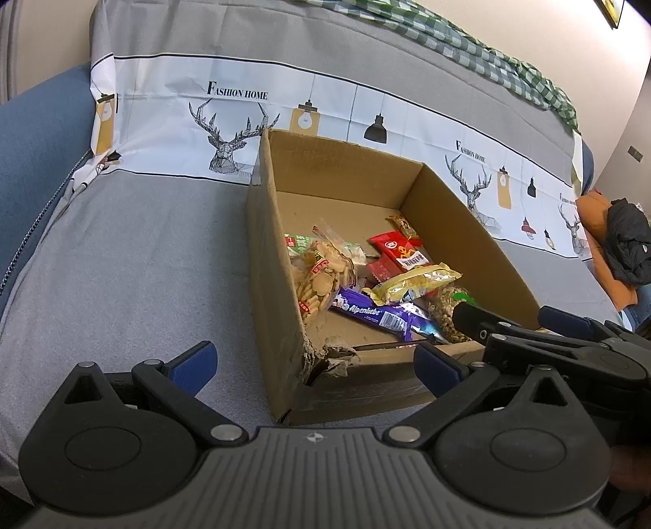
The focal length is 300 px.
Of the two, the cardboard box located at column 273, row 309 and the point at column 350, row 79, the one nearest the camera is the cardboard box located at column 273, row 309.
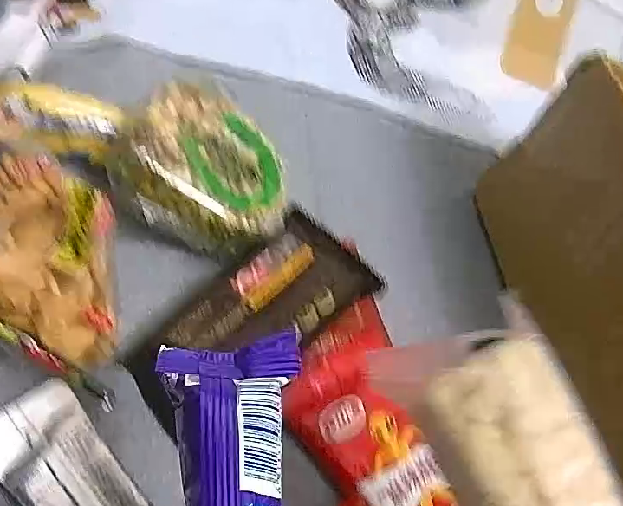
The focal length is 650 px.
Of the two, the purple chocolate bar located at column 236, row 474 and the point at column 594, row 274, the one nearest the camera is the purple chocolate bar located at column 236, row 474.
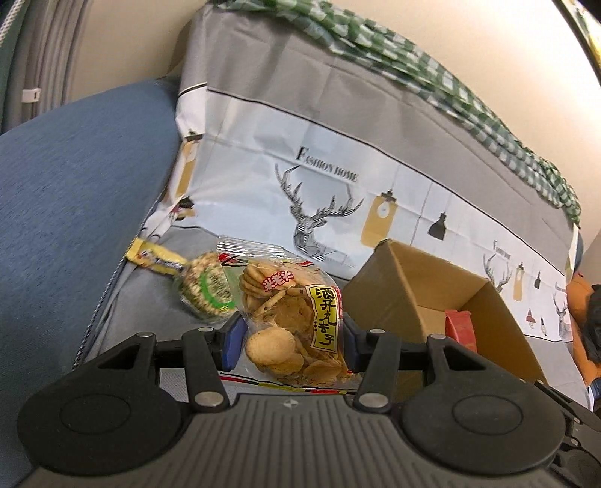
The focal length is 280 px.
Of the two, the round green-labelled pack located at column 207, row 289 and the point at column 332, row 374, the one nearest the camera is the point at column 332, row 374.
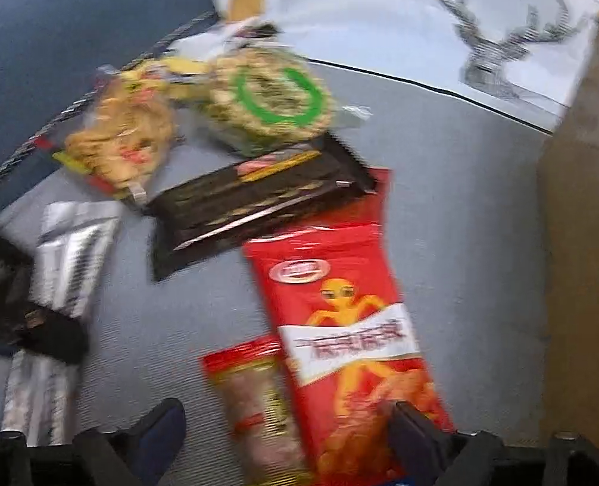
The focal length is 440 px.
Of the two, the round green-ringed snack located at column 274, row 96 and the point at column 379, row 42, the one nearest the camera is the round green-ringed snack located at column 274, row 96.
